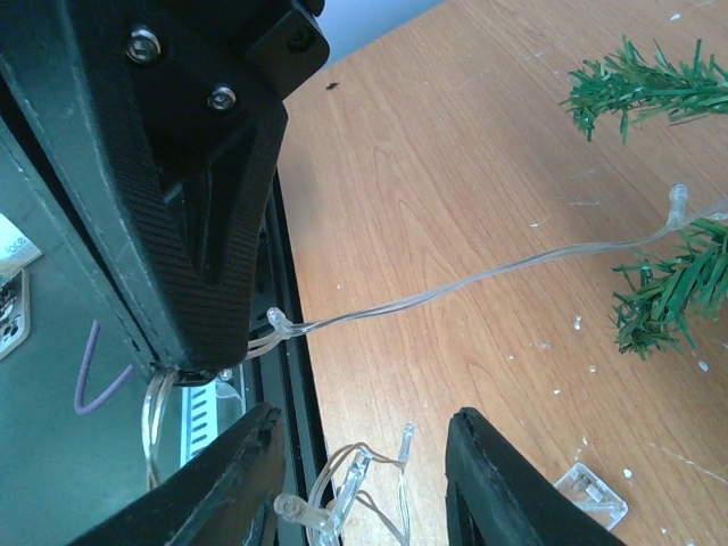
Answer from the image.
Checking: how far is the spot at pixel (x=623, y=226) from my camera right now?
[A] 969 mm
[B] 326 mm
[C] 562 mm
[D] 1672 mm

B

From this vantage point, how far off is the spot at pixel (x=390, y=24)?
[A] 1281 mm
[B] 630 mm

B

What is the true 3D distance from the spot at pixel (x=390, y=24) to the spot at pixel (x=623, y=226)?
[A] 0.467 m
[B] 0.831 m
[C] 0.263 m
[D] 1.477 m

A

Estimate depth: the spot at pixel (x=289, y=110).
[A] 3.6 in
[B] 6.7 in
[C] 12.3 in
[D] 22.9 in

D

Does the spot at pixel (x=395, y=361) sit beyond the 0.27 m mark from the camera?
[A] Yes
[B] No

A

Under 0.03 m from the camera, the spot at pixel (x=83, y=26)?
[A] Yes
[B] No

B

